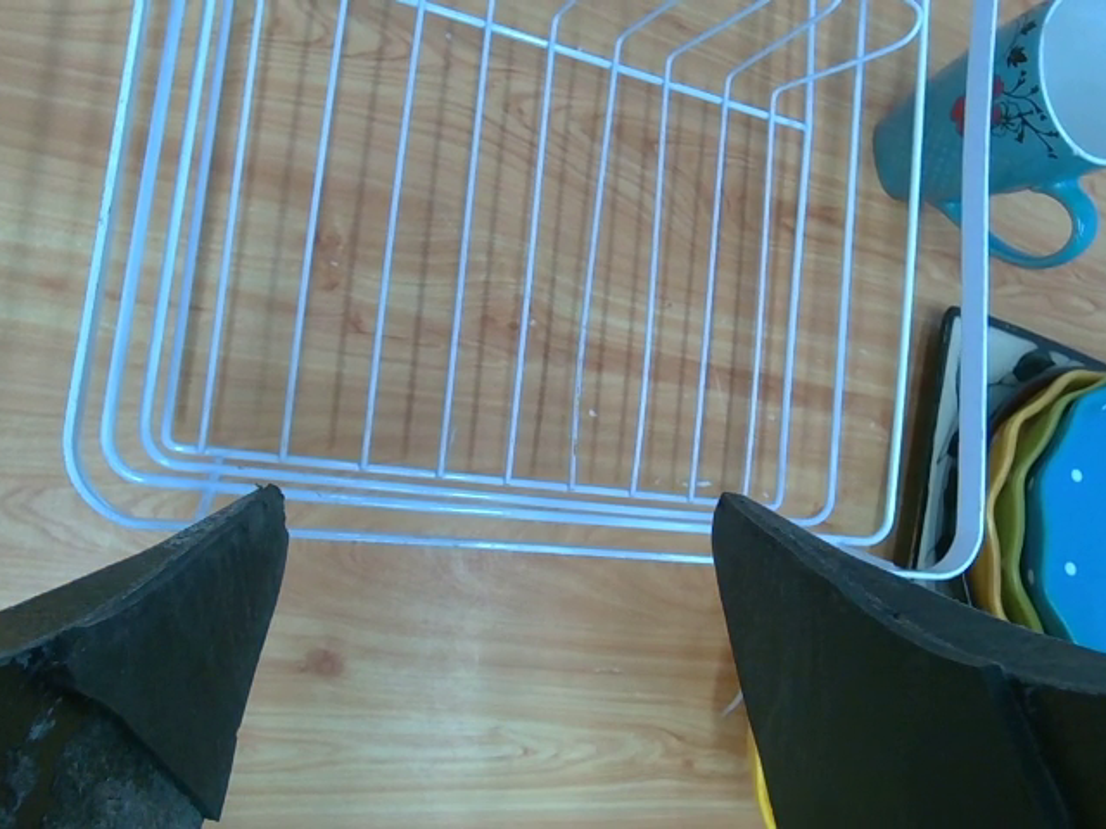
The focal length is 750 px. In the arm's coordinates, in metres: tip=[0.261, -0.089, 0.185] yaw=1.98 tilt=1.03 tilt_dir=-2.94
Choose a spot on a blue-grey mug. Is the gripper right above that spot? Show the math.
Blue-grey mug: pixel (1075, 85)
Going straight down, the gripper lands at: (362, 500)
Offset right in the image ≈ 0.323 m
Offset up in the image ≈ 0.204 m
Image right, in the arm's axes = (cos(yaw), sin(yaw)) = (cos(1.98), sin(1.98)) = (-0.398, 0.917)
Image up, in the arm's axes = (-sin(yaw), cos(yaw)) = (-0.917, -0.398)
Move = offset right × image right + offset up × image up = 0.323 × (-0.398, 0.917) + 0.204 × (-0.917, -0.398) = (-0.316, 0.215) m
Target = tip + move = (0.261, -0.089) + (-0.316, 0.215) = (-0.055, 0.126) m
Length of the move = √((-0.316)² + 0.215²) = 0.382 m
Lined up (within 0.02 m)? 0.382 ≥ 0.02, so no
